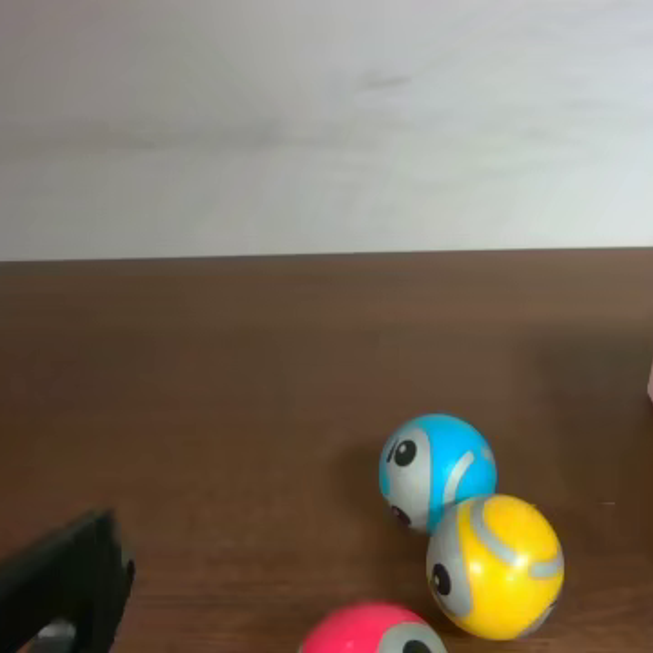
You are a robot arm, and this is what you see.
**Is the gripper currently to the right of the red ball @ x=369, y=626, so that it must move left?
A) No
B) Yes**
B) Yes

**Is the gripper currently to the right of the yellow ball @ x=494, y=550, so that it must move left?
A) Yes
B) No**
B) No

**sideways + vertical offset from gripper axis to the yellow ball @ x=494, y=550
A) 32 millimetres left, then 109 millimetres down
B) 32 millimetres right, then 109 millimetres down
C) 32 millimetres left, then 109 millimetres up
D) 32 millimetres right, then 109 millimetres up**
B) 32 millimetres right, then 109 millimetres down

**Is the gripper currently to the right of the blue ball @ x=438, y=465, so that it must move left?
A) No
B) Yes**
A) No

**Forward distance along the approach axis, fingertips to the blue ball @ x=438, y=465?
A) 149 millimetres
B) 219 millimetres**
A) 149 millimetres

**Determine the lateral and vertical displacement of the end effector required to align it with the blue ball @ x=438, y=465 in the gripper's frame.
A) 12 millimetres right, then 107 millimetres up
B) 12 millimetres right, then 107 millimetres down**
B) 12 millimetres right, then 107 millimetres down

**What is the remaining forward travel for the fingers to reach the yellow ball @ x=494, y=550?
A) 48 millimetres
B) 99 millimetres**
B) 99 millimetres

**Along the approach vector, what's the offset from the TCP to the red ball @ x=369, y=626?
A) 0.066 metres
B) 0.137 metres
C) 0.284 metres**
A) 0.066 metres

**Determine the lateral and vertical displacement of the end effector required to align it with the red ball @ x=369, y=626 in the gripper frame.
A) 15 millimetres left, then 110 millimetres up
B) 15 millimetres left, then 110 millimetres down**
B) 15 millimetres left, then 110 millimetres down

